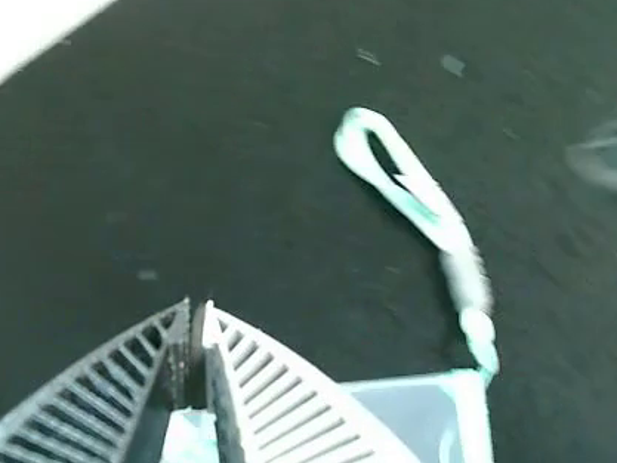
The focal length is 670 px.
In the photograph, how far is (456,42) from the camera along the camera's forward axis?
380 mm

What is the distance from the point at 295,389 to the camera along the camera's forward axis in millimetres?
107

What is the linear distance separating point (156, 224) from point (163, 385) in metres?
0.274

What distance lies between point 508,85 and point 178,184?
7.43 inches

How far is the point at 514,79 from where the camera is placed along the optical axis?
370mm

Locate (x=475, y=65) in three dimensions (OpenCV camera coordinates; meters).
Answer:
(0.090, -0.090, 0.376)

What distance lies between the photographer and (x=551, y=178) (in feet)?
1.164

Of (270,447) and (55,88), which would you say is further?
(55,88)

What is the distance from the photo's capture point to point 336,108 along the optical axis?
15.05 inches

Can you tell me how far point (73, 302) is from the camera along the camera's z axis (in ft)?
1.240

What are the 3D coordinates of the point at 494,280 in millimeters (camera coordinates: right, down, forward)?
(92, 24, 346)

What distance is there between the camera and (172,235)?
1.243 ft

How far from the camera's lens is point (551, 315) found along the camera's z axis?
339 millimetres

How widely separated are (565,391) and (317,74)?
8.21 inches

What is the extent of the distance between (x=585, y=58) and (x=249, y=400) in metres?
0.325

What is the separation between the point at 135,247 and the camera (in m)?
0.381

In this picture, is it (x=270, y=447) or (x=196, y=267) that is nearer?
(x=270, y=447)

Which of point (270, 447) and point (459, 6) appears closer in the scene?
point (270, 447)

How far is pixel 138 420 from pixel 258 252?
269mm

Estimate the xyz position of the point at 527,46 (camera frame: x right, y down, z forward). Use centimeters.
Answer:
(11.6, -9.9, 37.4)

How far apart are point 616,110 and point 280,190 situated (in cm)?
17.5
